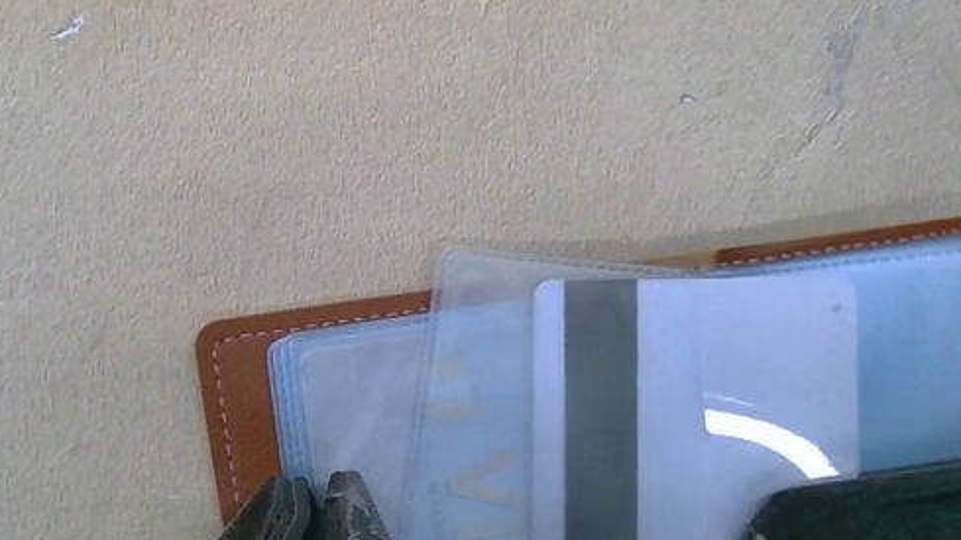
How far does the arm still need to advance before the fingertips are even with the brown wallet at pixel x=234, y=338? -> That'd be 2.4cm.
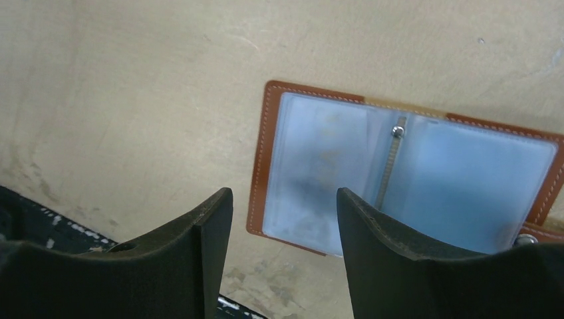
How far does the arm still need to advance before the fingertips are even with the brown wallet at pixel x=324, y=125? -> That'd be 4.3cm.
